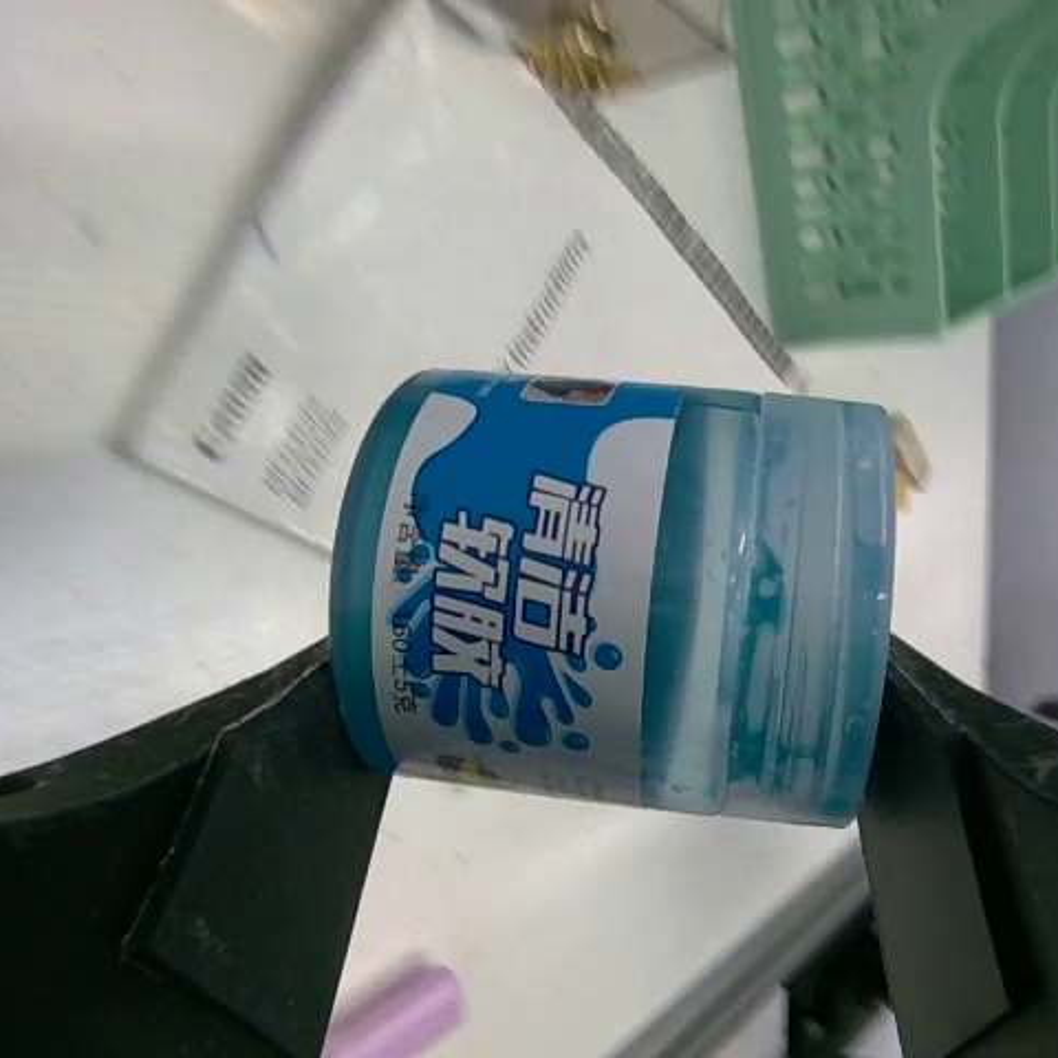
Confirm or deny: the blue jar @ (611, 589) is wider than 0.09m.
no
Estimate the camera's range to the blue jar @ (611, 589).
0.097m
